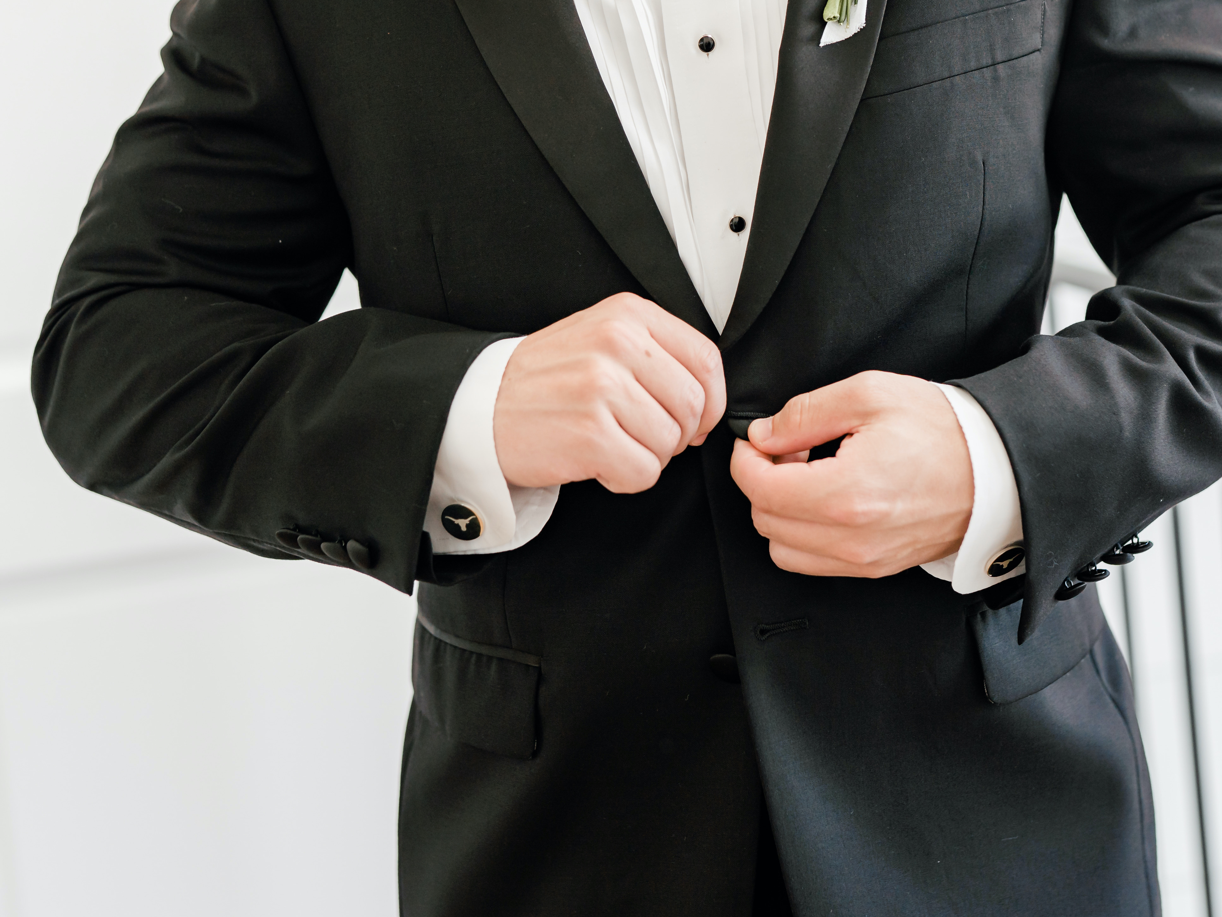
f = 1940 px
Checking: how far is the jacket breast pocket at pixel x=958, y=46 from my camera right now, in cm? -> 100.0
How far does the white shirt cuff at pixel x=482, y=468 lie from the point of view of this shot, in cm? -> 94.3
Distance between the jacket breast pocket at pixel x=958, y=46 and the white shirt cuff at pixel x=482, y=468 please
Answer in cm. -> 32.4
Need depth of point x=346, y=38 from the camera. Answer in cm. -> 102.4
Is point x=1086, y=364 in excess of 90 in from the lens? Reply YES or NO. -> NO.
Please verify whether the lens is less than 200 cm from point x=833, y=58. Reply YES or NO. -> YES.
